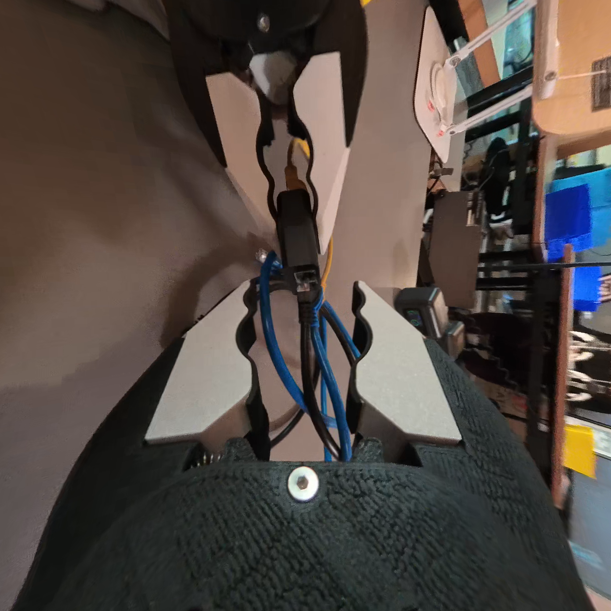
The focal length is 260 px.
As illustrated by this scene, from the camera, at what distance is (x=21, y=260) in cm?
13.5

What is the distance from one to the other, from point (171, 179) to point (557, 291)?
1.75 metres

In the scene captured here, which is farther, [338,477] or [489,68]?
[489,68]

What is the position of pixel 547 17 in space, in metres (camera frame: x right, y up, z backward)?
(0.340, 0.406, -0.361)

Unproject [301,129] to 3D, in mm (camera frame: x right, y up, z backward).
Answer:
(-2, 100, -146)

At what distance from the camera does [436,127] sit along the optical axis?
49.5cm

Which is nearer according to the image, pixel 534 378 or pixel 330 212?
pixel 330 212

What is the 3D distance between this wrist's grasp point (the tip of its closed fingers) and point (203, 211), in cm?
10.9

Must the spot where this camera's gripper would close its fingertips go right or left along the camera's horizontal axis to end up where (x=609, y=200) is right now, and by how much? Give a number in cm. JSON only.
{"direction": "right", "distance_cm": 171.4}

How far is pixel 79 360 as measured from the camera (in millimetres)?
152

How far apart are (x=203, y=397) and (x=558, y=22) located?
2.117ft

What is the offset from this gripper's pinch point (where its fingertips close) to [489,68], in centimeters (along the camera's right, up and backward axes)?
(40.3, 50.3, -40.6)

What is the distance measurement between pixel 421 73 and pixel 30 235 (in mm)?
591

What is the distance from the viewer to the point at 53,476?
14.5 centimetres

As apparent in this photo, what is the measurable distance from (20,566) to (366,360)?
0.22 meters

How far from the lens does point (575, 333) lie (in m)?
1.40

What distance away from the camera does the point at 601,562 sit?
2398 millimetres

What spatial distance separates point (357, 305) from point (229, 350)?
0.212 ft

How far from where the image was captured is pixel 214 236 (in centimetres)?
20.6

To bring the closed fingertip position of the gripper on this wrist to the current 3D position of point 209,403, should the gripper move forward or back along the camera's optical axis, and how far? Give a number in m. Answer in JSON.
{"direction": "back", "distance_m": 0.083}

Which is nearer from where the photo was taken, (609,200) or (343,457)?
(343,457)

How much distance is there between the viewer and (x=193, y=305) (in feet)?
0.64

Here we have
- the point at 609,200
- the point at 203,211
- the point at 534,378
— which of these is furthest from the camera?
the point at 609,200

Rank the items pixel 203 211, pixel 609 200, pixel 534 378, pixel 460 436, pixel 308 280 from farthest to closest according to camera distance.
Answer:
pixel 609 200
pixel 534 378
pixel 203 211
pixel 308 280
pixel 460 436

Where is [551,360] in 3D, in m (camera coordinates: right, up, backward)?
(1.238, -0.274, -1.289)

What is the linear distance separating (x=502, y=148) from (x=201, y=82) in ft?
8.94

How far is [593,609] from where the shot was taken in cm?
3.9
